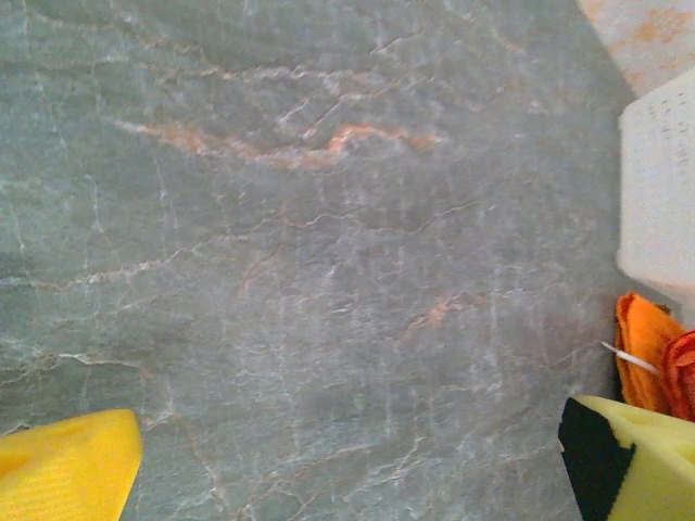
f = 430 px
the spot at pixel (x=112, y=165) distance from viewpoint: 6 in.
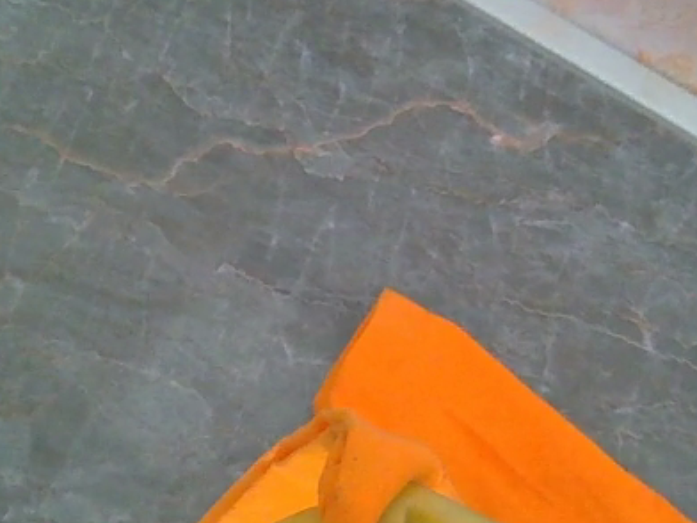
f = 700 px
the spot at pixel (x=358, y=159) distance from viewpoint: 13 in.
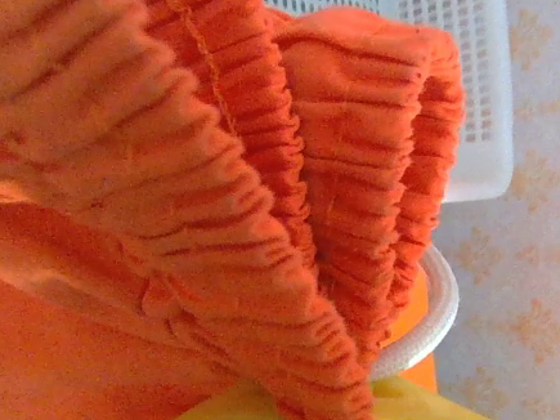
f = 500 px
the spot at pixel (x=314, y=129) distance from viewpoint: 3 in.
